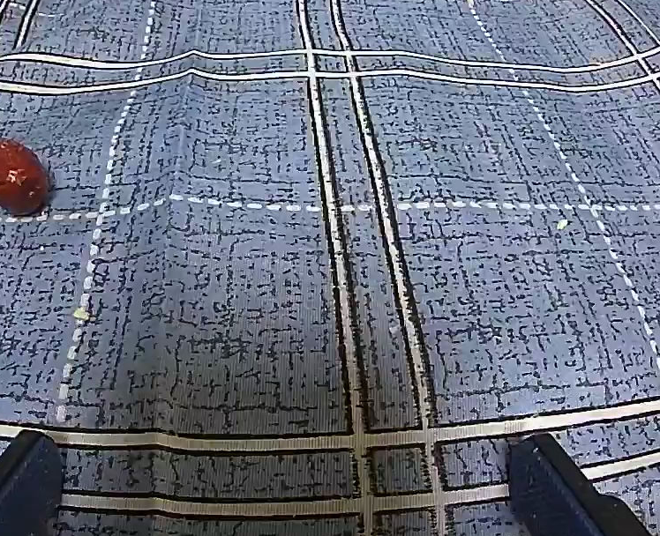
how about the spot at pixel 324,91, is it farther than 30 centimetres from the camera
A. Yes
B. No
B
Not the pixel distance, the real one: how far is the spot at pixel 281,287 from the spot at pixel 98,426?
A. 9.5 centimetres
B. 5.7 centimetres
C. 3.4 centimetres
B
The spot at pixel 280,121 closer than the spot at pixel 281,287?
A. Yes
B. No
B
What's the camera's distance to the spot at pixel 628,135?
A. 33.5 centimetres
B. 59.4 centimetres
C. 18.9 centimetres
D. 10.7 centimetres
C
